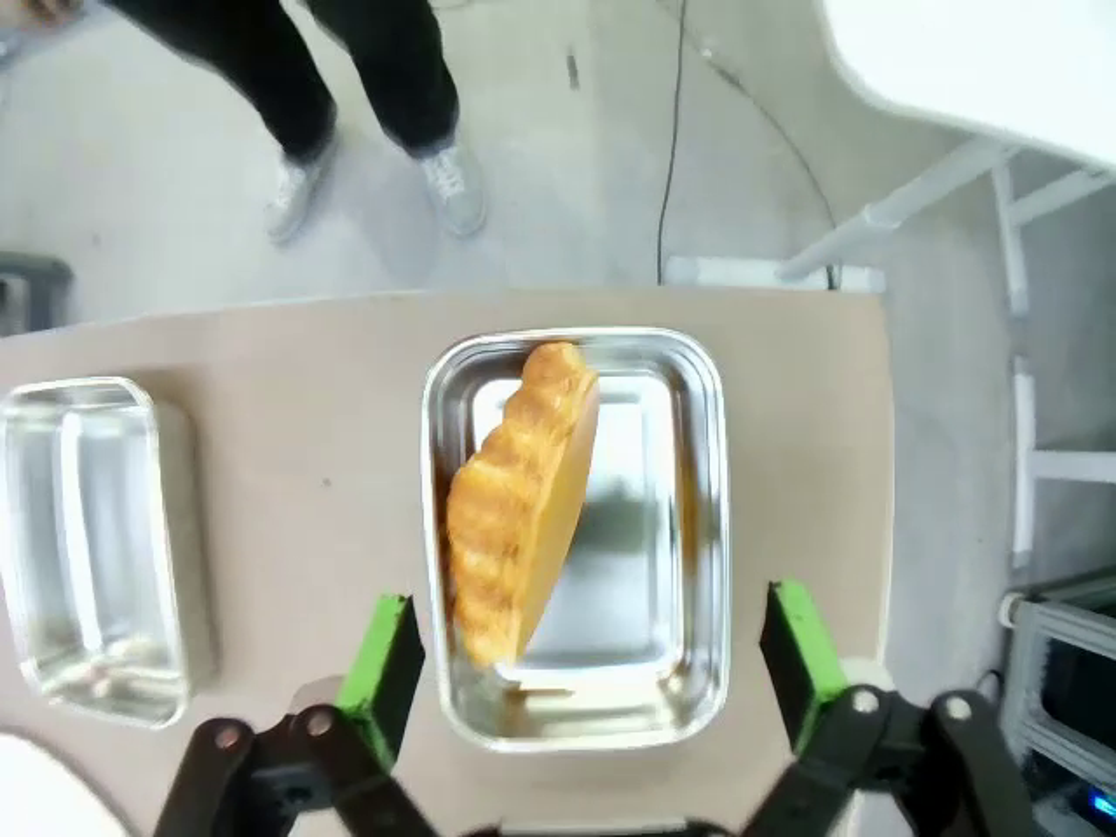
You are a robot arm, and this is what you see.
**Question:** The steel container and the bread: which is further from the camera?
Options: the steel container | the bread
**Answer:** the steel container

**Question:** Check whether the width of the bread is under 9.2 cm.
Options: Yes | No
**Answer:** Yes

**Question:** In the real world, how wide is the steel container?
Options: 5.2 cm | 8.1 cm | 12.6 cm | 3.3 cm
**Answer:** 12.6 cm

